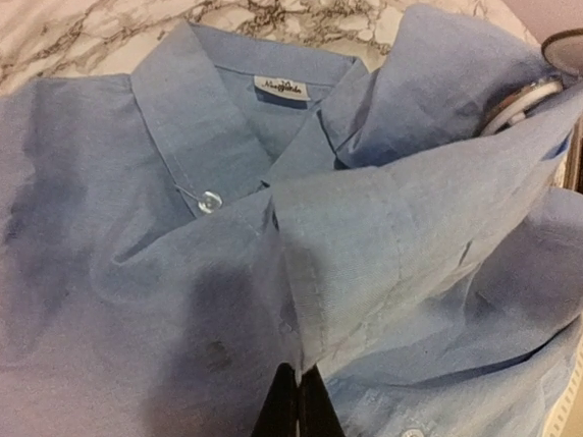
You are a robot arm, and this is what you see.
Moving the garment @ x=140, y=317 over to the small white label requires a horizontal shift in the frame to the right.
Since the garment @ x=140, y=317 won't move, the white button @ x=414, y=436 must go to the left in the image to meet it.
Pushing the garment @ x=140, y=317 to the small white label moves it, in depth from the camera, farther
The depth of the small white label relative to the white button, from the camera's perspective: farther.
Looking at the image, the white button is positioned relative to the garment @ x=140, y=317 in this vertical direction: down.
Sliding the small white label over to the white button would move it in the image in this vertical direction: down.
